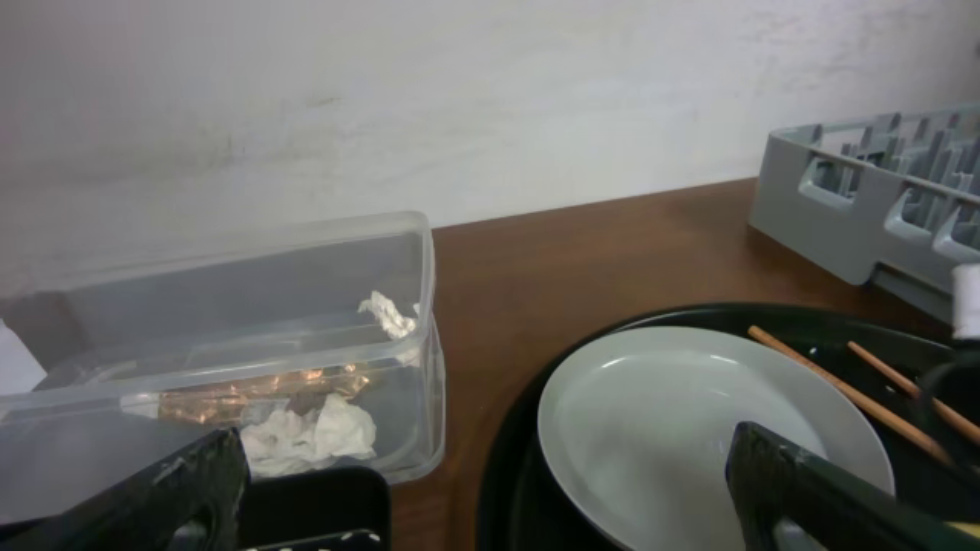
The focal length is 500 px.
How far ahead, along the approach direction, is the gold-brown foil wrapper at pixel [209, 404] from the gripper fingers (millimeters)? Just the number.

162

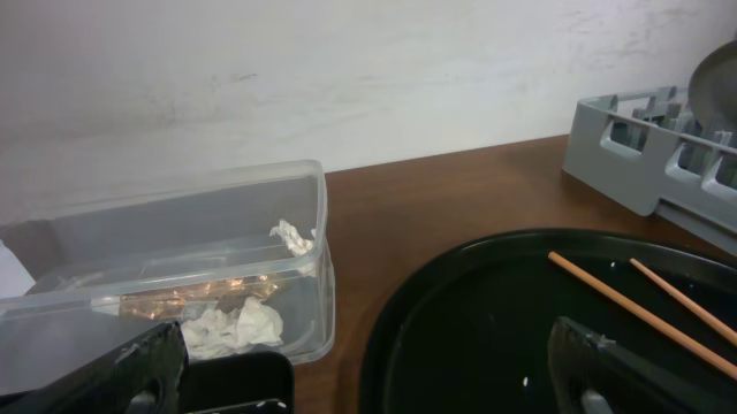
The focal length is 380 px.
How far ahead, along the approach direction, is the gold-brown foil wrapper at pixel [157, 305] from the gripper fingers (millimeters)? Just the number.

172

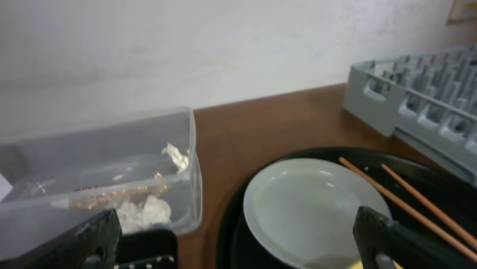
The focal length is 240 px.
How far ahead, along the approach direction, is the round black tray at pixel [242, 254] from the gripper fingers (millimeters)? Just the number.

129

